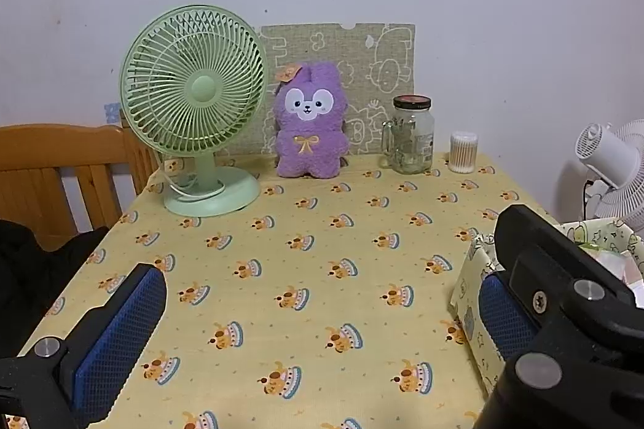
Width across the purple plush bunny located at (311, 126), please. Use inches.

5.1 inches

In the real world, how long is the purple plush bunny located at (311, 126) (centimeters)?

23.1 centimeters

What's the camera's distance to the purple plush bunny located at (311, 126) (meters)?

0.702 meters

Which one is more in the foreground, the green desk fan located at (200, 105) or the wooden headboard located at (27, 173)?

the green desk fan

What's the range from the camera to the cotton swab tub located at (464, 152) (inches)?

28.1 inches

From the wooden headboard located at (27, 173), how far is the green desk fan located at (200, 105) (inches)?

26.7 inches

